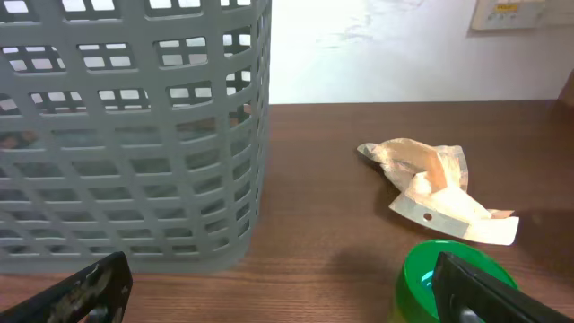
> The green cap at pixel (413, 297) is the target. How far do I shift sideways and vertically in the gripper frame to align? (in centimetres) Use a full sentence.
To center the green cap at pixel (413, 297) on the tool axis, the gripper moves 7.5 cm to the right and 7.1 cm down.
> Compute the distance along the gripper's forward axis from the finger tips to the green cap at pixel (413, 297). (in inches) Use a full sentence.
To be level with the green cap at pixel (413, 297), the gripper must still advance 1.9 in.
